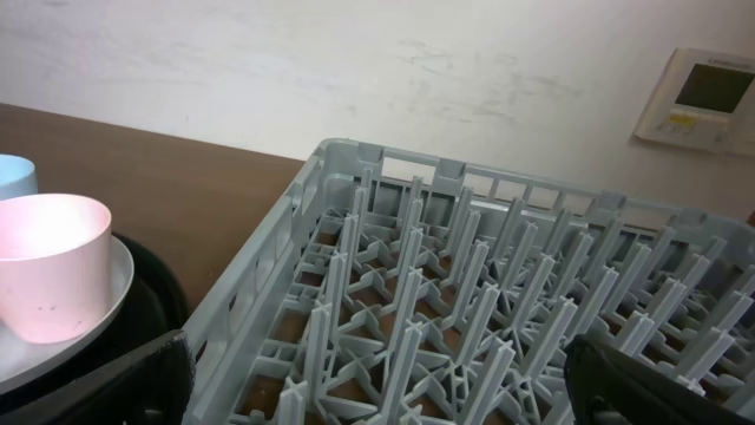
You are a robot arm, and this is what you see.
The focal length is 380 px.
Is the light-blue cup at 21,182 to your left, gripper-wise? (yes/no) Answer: yes
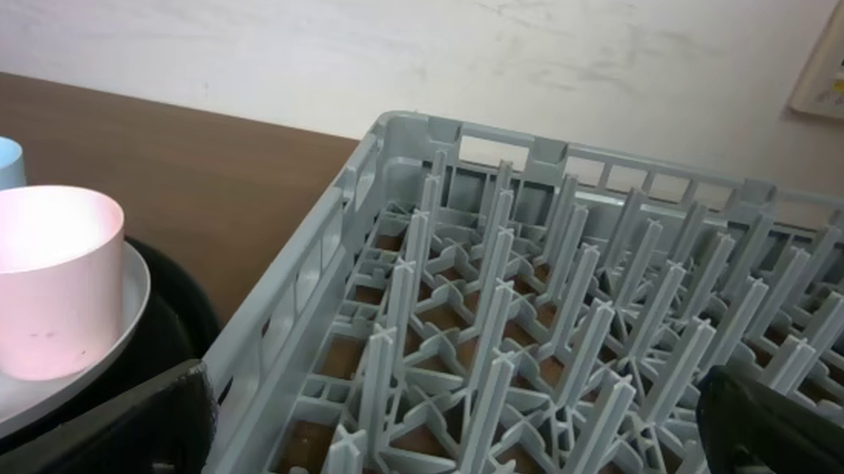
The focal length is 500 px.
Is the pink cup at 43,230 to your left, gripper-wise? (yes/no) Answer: yes
